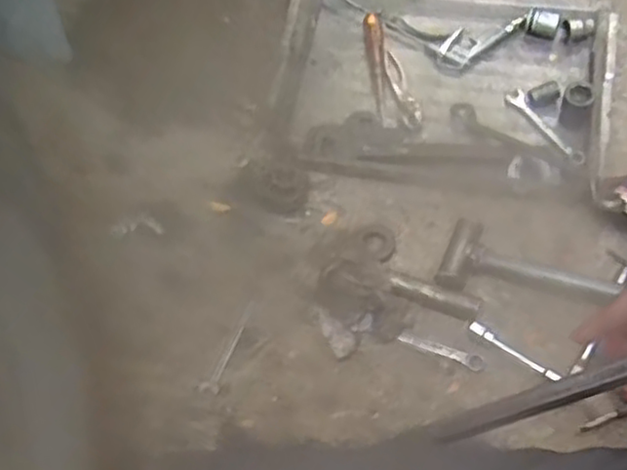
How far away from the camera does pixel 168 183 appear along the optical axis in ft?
3.176

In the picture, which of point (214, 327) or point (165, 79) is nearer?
point (214, 327)

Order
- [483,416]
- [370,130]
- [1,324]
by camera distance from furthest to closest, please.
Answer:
[370,130]
[1,324]
[483,416]

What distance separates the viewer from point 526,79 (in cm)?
96.0

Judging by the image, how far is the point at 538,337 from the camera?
815mm

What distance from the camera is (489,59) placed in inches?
38.33

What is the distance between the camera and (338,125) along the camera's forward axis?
96.3 centimetres

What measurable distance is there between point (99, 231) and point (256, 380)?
0.299 metres

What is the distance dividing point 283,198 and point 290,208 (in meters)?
0.017

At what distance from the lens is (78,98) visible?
1.043m

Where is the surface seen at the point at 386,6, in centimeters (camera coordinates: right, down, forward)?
(11.0, -33.1, 104.2)

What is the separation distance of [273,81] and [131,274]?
0.329m

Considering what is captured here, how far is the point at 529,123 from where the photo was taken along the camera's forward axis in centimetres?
91.3

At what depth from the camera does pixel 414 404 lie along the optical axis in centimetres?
79.8

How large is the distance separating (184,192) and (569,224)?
0.509 meters

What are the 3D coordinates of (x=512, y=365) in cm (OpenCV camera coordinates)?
(23.1, 15.1, 77.5)

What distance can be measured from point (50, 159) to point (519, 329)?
680mm

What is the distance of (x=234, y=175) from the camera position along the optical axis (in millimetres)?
958

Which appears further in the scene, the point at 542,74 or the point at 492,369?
the point at 542,74

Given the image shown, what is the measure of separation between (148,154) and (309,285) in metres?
0.307

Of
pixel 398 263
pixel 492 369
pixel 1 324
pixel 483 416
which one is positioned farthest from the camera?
pixel 398 263

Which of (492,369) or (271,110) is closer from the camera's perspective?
(492,369)

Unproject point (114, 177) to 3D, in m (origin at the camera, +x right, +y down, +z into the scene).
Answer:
(-0.268, -0.075, 0.985)
